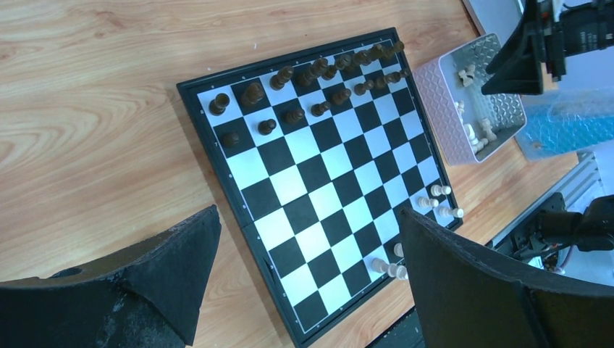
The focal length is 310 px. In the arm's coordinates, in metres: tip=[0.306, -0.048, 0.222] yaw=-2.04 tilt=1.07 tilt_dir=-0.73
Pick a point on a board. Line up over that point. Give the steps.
Board: at (321, 179)
Where the gripper would land: (224, 212)
Error right in the image ≈ 0.108 m
Error up in the image ≈ 0.042 m
Image right, in the arm's axes = (cos(yaw), sin(yaw)) = (cos(-2.04), sin(-2.04)) = (-0.452, -0.892)
Image up, in the arm's axes = (-sin(yaw), cos(yaw)) = (0.892, -0.452)
Move = error right × image right + error up × image up = 0.108 × (-0.452, -0.892) + 0.042 × (0.892, -0.452) = (-0.011, -0.115) m
Goal = tip + move = (0.306, -0.048) + (-0.011, -0.115) = (0.295, -0.163) m
Length of the move = √((-0.011)² + (-0.115)²) = 0.116 m
Already lined up (within 0.02 m)? 0.116 ≥ 0.02, so no
